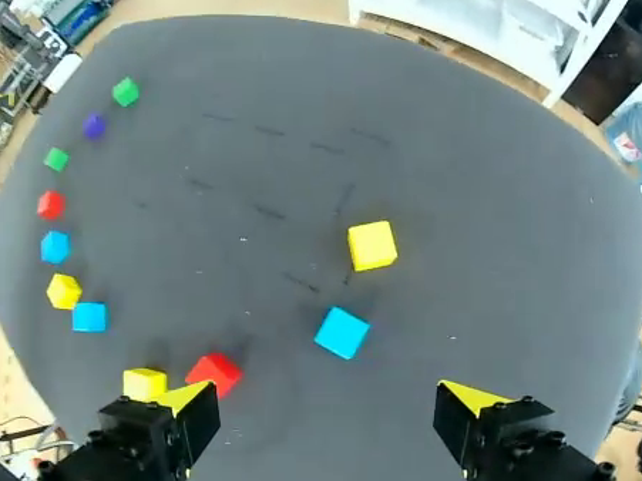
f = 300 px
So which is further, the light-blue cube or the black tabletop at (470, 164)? black tabletop
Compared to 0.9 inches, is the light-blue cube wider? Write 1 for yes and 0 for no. 1
